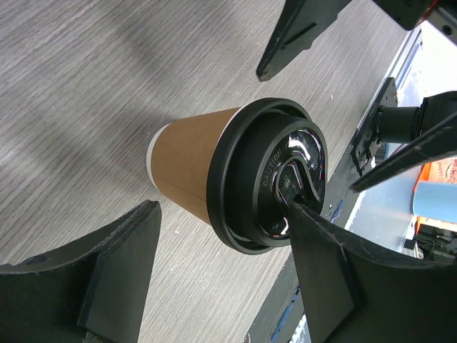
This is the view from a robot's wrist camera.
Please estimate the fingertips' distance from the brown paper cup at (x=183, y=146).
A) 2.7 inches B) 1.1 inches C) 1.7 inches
C
